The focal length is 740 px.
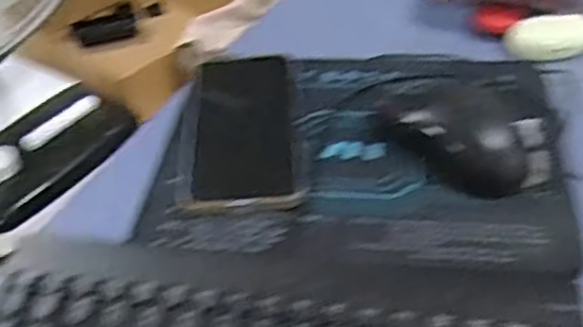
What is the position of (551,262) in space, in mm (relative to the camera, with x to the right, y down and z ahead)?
(140, 54, 414)

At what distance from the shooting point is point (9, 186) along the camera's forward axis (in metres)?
0.822

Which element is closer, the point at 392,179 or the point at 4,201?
the point at 392,179

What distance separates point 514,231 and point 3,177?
1.971 ft

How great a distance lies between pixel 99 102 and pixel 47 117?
65 mm

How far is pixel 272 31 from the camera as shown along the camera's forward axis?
0.710 meters

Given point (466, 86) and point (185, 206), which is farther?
point (466, 86)

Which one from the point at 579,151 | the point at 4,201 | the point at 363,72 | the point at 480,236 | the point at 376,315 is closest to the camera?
the point at 376,315

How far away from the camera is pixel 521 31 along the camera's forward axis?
2.019ft

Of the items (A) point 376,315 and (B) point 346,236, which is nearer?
(A) point 376,315

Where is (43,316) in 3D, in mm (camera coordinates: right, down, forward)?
(-125, 77, 368)

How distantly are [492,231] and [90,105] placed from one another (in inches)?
23.63

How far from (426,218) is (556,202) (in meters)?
0.077

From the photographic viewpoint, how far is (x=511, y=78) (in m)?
0.535

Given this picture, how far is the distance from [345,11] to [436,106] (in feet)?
0.767

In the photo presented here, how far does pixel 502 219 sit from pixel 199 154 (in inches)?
7.47

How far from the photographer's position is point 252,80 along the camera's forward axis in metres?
0.536

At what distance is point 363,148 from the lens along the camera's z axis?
0.488 m

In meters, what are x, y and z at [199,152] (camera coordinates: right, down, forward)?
(-0.060, -0.007, 0.481)

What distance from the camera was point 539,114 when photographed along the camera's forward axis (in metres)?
0.492

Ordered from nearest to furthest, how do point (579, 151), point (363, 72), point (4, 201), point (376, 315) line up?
point (376, 315) < point (579, 151) < point (363, 72) < point (4, 201)

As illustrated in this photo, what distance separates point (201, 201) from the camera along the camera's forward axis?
453 mm

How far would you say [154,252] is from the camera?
0.427 m
